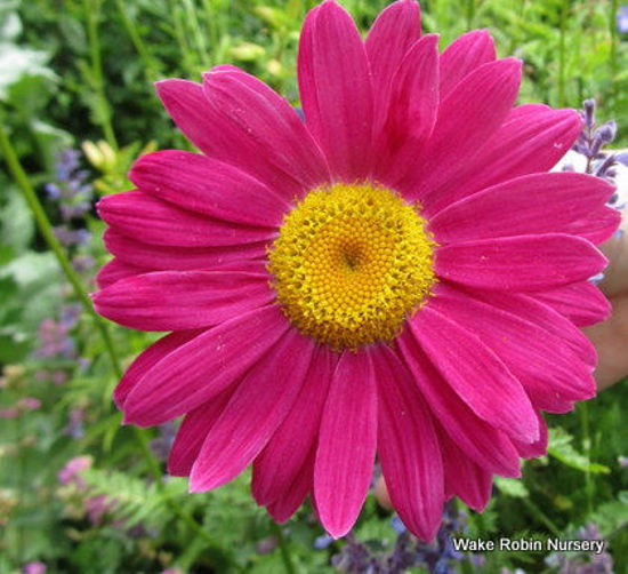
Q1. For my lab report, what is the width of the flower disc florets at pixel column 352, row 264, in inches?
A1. 0.8 inches

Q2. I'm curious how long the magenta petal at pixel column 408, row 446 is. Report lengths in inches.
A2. 0.9 inches

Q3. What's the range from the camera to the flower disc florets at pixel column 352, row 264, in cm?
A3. 13.6 centimetres

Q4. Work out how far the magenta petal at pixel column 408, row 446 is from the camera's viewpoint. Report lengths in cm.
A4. 12.8 centimetres

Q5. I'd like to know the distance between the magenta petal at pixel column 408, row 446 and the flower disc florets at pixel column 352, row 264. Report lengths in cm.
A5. 2.4 centimetres

